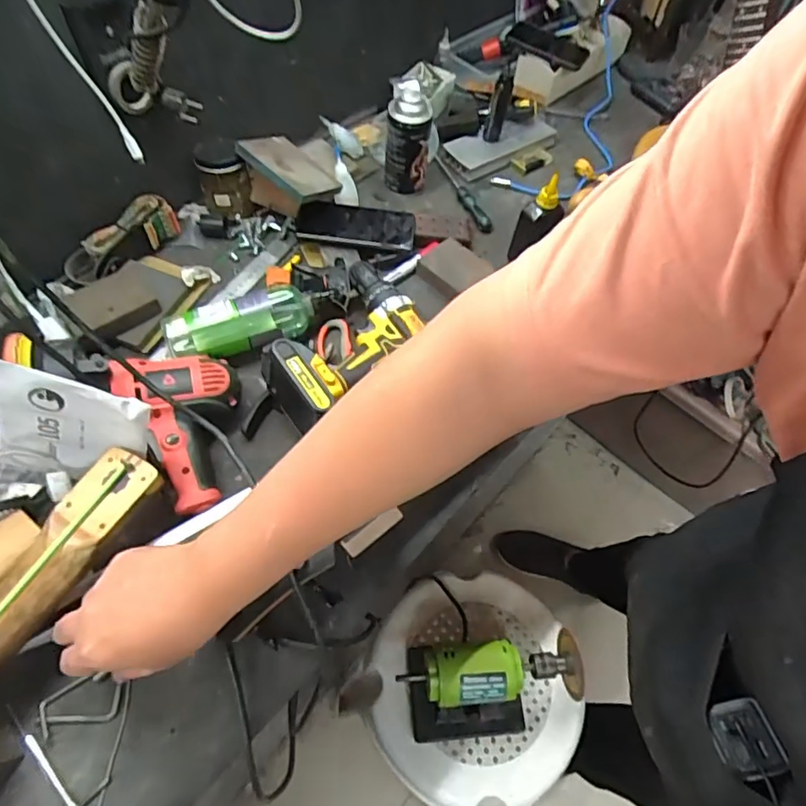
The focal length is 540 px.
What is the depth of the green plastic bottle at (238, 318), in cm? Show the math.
Edges: (166, 346), (312, 304)
Real span ≈ 18.5 cm
Span in the image = √((312 - 166)² + (346 - 304)²) = 152 px
Distance = focal length · real span / span in the image = 540 · 18.5 / 152 = 65.7 cm
